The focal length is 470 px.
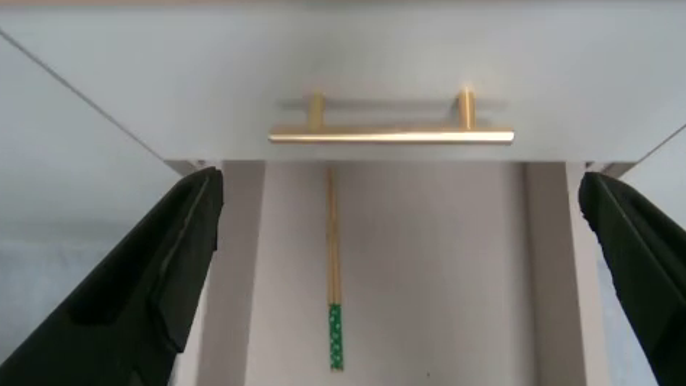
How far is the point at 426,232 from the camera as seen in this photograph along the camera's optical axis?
536mm

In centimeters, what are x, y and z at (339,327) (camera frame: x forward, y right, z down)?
(51.9, -0.4, 14.7)

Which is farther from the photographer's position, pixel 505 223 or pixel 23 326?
pixel 23 326

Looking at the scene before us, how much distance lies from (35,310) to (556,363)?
95.2cm

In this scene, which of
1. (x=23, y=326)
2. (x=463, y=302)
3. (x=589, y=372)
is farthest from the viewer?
(x=23, y=326)

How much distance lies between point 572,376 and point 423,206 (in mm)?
232

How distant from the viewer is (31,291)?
3.157 ft

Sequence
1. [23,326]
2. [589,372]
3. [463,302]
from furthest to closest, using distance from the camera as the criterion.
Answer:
[23,326]
[463,302]
[589,372]

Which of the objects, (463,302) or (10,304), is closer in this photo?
(463,302)

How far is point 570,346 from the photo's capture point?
397 mm

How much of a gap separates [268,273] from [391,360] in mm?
166

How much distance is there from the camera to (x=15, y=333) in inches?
37.17

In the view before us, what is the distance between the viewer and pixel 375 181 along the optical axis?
56.1 centimetres

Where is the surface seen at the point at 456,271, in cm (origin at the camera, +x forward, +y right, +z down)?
(51.9, 12.5, 8.7)

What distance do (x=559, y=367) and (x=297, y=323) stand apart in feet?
0.885

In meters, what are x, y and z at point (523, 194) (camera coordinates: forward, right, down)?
(0.531, 0.205, 0.002)

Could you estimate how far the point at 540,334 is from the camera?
0.478 m

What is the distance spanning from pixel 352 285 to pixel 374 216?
8.3 cm

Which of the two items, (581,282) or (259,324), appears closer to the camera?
(581,282)

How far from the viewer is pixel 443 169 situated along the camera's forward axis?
21.92 inches

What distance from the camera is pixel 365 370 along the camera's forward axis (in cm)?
50.5

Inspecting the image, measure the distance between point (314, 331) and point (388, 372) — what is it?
9.0 cm

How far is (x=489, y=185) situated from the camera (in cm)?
54.0
